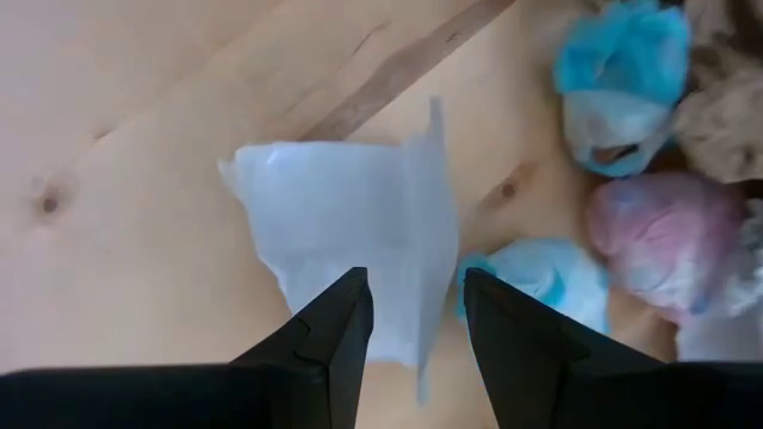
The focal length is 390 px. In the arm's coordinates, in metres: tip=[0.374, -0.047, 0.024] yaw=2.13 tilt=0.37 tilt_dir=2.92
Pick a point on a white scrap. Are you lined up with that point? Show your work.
White scrap: at (347, 221)
Spot straight below the gripper: (397, 270)
Gap right in the picture: about -0.017 m
Gap up in the picture: about 0.016 m
Picture right, in the arm's axes = (cos(yaw), sin(yaw)) = (cos(2.13), sin(2.13)) = (-0.531, 0.848)
Picture up, in the arm's axes = (-sin(yaw), cos(yaw)) = (-0.848, -0.531)
Move = gap right * picture right + gap up * picture up = -0.017 * (-0.531, 0.848) + 0.016 * (-0.848, -0.531) = (-0.005, -0.023) m
New position = tip + move = (0.374, -0.047) + (-0.005, -0.023) = (0.369, -0.070) m
Distance to move = sqrt((-0.005)^2 + (-0.023)^2) = 0.024 m
Lined up (within 0.02 m)? 0.024 >= 0.02, so no
